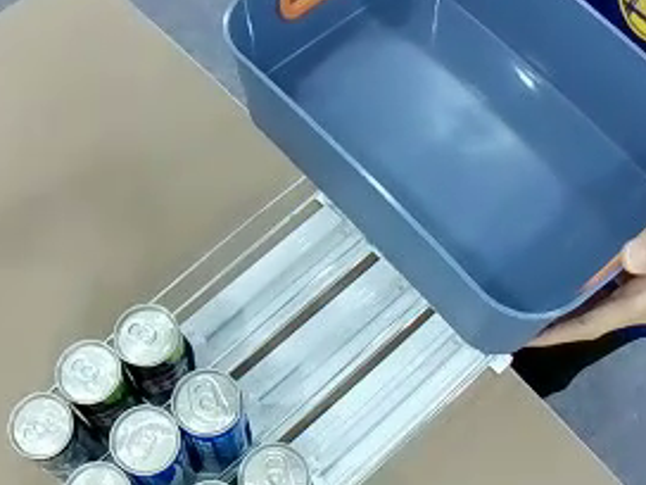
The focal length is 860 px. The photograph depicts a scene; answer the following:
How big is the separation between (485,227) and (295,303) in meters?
0.27

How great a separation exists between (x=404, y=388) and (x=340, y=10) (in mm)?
337

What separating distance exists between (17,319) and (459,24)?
48.4 cm

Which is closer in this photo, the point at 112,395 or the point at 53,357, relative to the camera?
the point at 112,395

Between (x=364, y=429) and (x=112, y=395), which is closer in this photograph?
(x=112, y=395)

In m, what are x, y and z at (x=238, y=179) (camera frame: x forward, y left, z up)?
(0.848, 0.083, 0.063)

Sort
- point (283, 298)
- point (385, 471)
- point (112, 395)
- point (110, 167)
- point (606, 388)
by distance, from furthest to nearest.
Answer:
point (606, 388) → point (110, 167) → point (283, 298) → point (385, 471) → point (112, 395)

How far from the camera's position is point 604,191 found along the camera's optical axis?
568 mm

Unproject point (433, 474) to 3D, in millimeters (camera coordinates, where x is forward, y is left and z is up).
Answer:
(724, -98, -200)

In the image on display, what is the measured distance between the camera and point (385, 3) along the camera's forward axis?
62.9 centimetres

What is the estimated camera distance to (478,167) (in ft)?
1.92

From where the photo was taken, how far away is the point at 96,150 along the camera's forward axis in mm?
860

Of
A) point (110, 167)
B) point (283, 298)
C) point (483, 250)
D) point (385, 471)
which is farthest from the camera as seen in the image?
point (110, 167)

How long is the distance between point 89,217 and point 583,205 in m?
0.48

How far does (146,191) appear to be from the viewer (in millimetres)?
840

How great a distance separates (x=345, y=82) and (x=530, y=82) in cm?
13.4

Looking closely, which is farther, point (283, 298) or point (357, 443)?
point (283, 298)

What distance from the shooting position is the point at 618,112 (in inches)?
21.77

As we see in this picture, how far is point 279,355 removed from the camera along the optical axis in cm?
76.5

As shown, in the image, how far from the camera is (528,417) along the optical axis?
2.459ft

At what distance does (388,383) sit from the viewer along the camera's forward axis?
75.6 cm

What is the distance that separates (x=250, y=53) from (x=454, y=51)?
156 millimetres

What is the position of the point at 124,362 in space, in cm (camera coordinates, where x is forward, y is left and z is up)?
(65.0, 15.4, -9.3)
